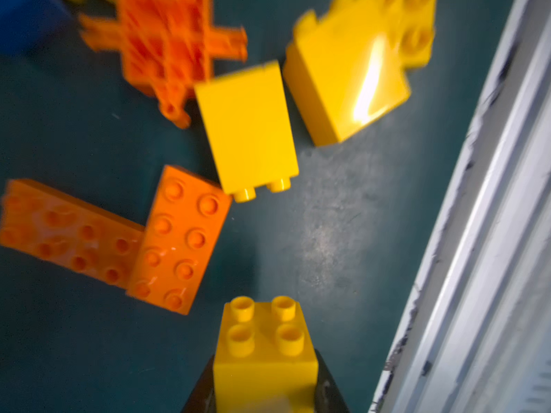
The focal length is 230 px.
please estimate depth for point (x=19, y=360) Somewhere near 12.4 centimetres.
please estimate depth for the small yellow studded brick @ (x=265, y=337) Somewhere near 7.5 centimetres.
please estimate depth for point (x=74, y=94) Somewhere near 10.7 centimetres.
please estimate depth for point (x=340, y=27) Somewhere near 9.1 centimetres.
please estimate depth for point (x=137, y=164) Somewhere near 11.6 centimetres.
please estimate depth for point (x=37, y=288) Somewhere near 11.9 centimetres.
